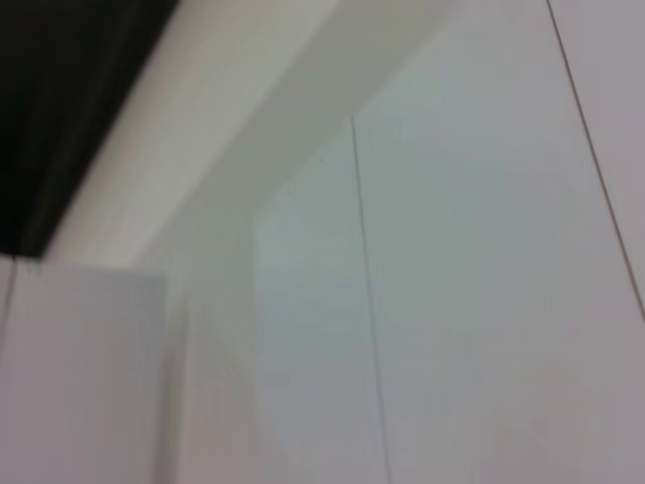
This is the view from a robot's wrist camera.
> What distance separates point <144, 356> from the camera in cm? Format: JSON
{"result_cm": 119}
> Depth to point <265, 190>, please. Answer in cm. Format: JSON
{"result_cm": 119}
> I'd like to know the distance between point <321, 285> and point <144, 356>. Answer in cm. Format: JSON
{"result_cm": 46}
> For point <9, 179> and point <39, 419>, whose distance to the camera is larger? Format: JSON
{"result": "point <9, 179>"}
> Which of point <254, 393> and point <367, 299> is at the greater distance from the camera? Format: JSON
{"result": "point <254, 393>"}
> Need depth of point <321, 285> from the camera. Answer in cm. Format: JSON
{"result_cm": 93}
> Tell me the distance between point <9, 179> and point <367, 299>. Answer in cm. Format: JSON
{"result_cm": 270}
